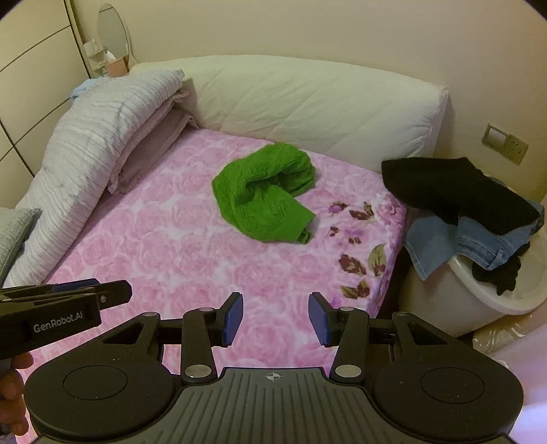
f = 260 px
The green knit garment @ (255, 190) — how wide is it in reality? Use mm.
approx. 239 millimeters

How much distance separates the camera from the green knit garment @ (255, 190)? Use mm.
approx. 601 millimeters

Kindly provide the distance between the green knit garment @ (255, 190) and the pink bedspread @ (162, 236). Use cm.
approx. 28.3 centimeters

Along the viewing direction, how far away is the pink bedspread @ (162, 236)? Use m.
approx. 0.644 meters

